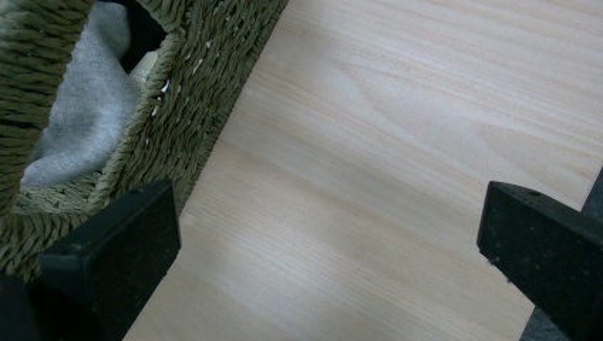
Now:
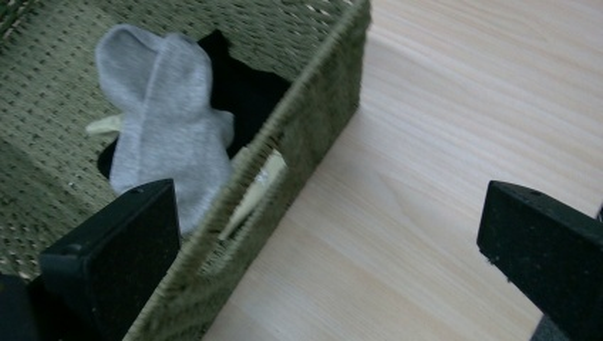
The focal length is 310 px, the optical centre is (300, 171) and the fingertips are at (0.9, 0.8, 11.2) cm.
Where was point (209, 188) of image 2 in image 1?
[102, 109]
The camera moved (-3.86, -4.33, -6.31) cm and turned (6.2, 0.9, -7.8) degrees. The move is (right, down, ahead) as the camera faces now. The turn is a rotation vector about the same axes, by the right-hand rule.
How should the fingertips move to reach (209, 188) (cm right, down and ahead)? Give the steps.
In image 1: (102, 109)
Lens distortion: small
Corrected for the turn = (102, 109) rotated by (-6.2, -0.9, 7.8) degrees = (107, 117)
Disparity in x = 107 - 209 = -102 px
Pixels from centre = 107 - 300 = -193 px
Depth = (focal length · move right - pixels from centre · move ahead) / disparity = (310 · (-3.86) - (-193) · (-6.31)) / (-102) = (-1196.6 - 1217.83) / (-102) = -2414.43 / (-102) = 23.7 cm
Right of the camera = (x - centre x) · depth / focal length = (209 - 300) · 23.7 / 310 = -7.0 cm
Down from the camera = (y - centre y) · depth / focal length = (188 - 171) · 23.7 / 310 = 1.3 cm
Offset = (right, down, depth) - fingertips = (-7.0, 1.3, 23.7) - (0.9, 0.8, 11.2) = (-7.9, 0.5, 12.5) cm
Between the fingers? no
